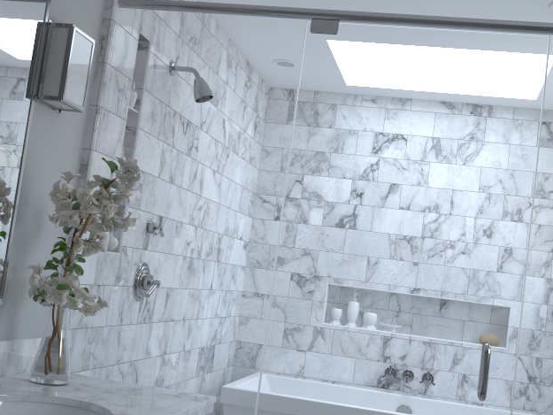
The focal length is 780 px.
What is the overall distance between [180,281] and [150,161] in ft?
3.30

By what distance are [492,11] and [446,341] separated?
12.1 feet

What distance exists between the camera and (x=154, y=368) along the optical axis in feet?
18.7

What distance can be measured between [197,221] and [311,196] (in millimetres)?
1307

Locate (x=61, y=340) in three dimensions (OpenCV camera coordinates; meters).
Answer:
(-0.66, 0.41, 2.44)

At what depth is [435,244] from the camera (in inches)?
272

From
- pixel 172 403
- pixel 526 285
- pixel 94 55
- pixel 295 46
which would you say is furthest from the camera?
pixel 295 46

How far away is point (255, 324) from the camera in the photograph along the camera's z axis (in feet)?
22.6

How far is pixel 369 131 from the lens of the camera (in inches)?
301

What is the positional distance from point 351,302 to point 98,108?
14.0 ft

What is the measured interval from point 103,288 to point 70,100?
3.24 metres

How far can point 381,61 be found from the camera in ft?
25.8

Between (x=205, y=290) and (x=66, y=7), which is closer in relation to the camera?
(x=66, y=7)

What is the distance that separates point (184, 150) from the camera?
666cm

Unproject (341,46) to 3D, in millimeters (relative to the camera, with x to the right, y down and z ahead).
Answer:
(633, -1574, 7662)

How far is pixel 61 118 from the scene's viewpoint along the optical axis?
2687 millimetres

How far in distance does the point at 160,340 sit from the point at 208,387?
75 centimetres

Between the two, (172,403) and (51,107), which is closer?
(172,403)

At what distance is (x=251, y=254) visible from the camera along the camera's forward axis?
7226 millimetres

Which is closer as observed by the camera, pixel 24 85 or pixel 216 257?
pixel 24 85

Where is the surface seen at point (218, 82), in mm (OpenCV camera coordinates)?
(-533, -1159, 7316)

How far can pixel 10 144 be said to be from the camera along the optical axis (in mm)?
2354

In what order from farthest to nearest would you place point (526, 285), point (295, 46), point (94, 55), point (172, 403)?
1. point (295, 46)
2. point (526, 285)
3. point (94, 55)
4. point (172, 403)
